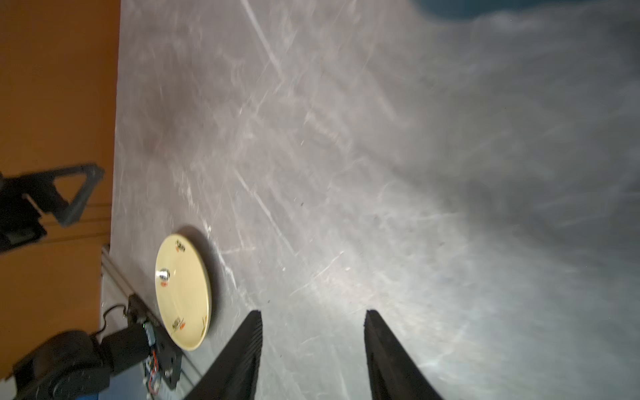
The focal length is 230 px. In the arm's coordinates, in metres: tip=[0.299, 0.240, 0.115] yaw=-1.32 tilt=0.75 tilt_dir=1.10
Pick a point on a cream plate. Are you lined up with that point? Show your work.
Cream plate: at (183, 289)
Where the gripper would land if it went straight down: (382, 261)
Offset right in the picture ~ -0.310 m
Offset up in the picture ~ -0.088 m
Picture right, in the arm's axes = (cos(yaw), sin(yaw)) = (cos(-1.32), sin(-1.32)) = (0.248, -0.969)
Picture up, in the arm's axes = (-sin(yaw), cos(yaw)) = (0.969, 0.248)
Move = offset right * picture right + offset up * picture up = -0.310 * (0.248, -0.969) + (-0.088) * (0.969, 0.248) = (-0.162, 0.279) m
New position = tip + move = (0.299, 0.240) + (-0.162, 0.279) = (0.137, 0.519) m
Distance to move = sqrt((-0.162)**2 + 0.279**2) = 0.323 m
Lined up (within 0.02 m)? 0.323 >= 0.02, so no
